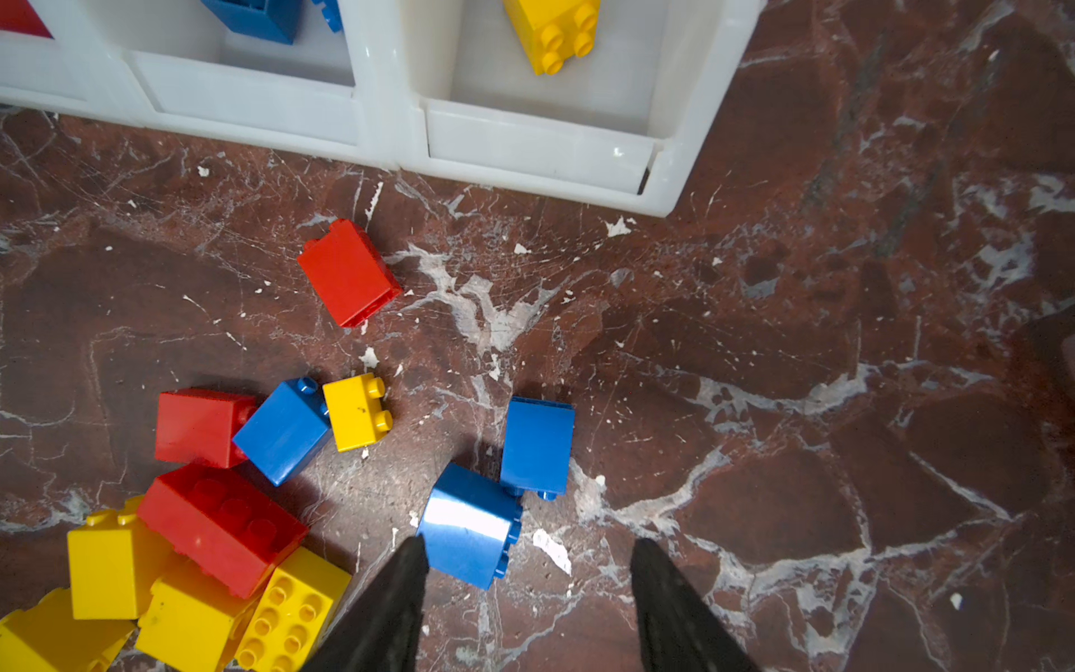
[request] Suppose a toss meant for the blue lego at 472,519 hit the yellow lego at 308,584 instead. Did it go wide to the right or left of the target, as seen by the camera?
[reply] left
[request] A card covers exactly one half of the image, left or right. Which half must it be if the yellow lego at 308,584 is hidden?
[reply] left
